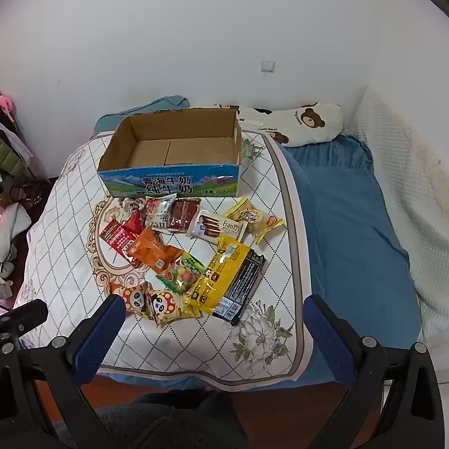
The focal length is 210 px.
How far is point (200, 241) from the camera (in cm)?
48.9
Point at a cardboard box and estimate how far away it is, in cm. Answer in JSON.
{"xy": [187, 152], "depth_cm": 62.3}
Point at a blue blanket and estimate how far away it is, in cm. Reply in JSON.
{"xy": [358, 261], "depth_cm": 76.4}
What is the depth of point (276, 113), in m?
1.171
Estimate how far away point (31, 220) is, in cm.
156.1
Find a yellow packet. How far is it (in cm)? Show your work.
Position in the image: (222, 292)
Edges: (208, 313), (241, 243)
Apparent span = √((241 - 208)² + (313 - 243)²) = 77 px
True span ≈ 16.0 cm
Distance = focal length · true span / apparent span = 210 · 16.0 / 77 = 43.6 cm
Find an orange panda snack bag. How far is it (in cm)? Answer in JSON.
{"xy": [166, 304], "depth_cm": 40.6}
